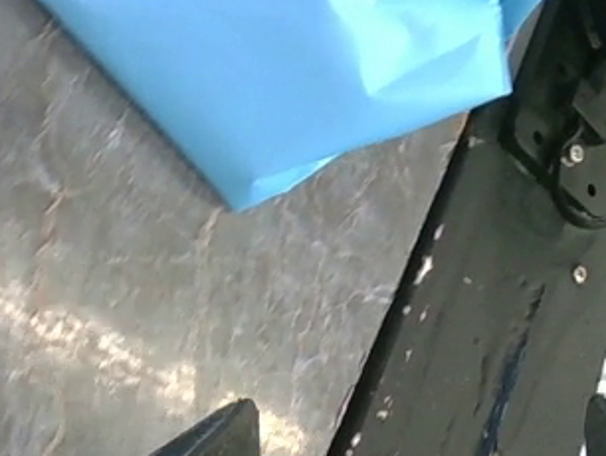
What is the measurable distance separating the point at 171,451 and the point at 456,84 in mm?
140

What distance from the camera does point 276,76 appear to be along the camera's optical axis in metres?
0.222

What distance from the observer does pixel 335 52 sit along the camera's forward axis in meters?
0.213

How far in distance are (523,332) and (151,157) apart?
6.61 inches

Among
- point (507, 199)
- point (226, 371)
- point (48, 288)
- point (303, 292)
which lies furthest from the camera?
point (507, 199)

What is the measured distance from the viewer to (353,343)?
0.278 metres

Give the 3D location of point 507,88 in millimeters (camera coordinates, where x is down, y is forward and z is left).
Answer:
(-41, 229, -61)

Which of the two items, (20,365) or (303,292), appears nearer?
(20,365)

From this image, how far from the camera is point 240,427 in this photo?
143mm

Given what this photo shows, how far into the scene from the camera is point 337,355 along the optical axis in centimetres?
27.4

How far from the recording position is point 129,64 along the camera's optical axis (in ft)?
0.769

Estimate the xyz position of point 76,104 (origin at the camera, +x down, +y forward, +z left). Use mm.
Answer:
(-35, 246, 65)

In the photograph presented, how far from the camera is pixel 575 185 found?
344mm

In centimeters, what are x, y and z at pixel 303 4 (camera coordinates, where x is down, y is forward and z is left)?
(-5.7, 21.0, -0.1)

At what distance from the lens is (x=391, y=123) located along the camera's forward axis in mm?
225

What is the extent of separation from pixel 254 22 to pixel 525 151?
0.160m

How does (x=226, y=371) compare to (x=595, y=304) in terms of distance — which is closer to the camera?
(x=226, y=371)

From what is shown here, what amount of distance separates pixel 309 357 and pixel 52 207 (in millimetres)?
94

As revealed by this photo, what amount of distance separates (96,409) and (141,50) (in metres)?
0.101

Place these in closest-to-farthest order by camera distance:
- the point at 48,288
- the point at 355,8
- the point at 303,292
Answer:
the point at 355,8 < the point at 48,288 < the point at 303,292

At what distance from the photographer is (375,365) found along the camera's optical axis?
0.284 m

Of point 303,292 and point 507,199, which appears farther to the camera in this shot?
point 507,199

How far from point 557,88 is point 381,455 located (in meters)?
0.186
